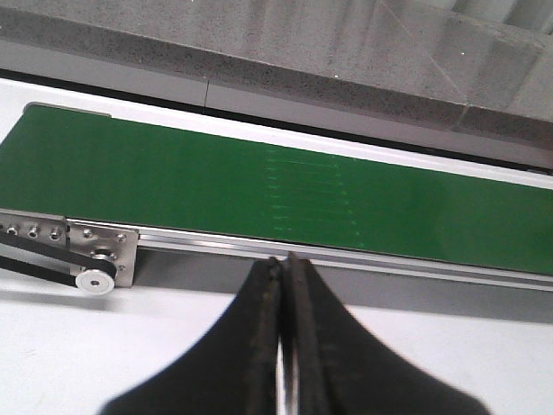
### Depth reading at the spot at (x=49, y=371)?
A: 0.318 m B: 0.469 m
A

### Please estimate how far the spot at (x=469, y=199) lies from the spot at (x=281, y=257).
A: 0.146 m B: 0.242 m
B

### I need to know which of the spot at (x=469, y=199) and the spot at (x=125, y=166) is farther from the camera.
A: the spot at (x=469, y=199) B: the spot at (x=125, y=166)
A

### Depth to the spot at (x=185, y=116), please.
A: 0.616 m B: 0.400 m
A

